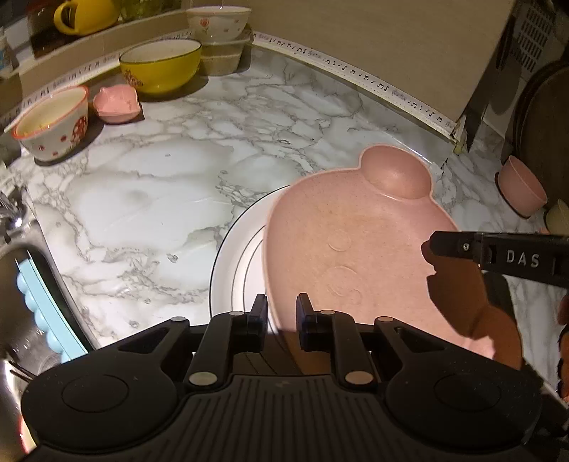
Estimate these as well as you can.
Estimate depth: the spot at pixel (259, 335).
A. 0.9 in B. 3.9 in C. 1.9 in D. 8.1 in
B
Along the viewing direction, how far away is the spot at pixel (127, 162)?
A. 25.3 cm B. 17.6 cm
A
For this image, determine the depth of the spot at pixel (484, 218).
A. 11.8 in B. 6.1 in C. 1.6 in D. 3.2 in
A
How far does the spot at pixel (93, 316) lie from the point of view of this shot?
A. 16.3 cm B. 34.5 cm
A
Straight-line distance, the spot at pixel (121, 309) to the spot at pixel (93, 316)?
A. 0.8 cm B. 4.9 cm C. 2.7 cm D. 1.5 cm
C
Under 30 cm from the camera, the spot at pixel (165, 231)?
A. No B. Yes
B
